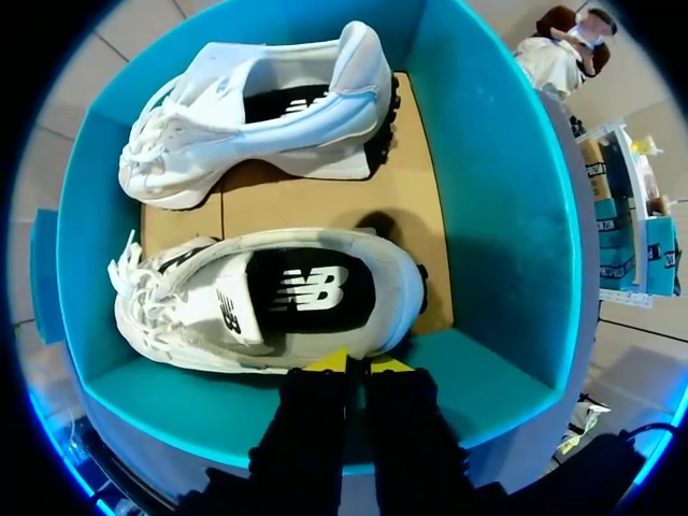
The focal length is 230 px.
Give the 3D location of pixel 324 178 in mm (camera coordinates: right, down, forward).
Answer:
(-32, -77, 191)

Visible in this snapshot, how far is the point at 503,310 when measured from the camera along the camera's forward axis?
0.391 ft

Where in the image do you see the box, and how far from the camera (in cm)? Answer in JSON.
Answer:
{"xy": [484, 215], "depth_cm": 12.9}

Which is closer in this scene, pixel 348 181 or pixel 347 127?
pixel 347 127

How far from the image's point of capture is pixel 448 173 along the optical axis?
167mm

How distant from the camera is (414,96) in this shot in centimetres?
19.0

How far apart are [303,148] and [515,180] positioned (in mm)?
132

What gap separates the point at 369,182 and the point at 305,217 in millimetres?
64

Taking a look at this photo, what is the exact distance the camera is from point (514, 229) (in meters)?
0.102

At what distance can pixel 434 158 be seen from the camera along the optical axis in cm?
18.7

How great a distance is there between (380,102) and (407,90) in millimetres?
127

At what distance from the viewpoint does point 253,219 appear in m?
0.191

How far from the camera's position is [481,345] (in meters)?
0.146

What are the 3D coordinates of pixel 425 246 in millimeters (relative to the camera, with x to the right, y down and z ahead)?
(59, -16, 195)

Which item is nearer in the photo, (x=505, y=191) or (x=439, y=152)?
(x=505, y=191)

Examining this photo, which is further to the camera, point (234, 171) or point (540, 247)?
point (234, 171)

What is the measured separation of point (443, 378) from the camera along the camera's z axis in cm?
11.6

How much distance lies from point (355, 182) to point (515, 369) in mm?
190
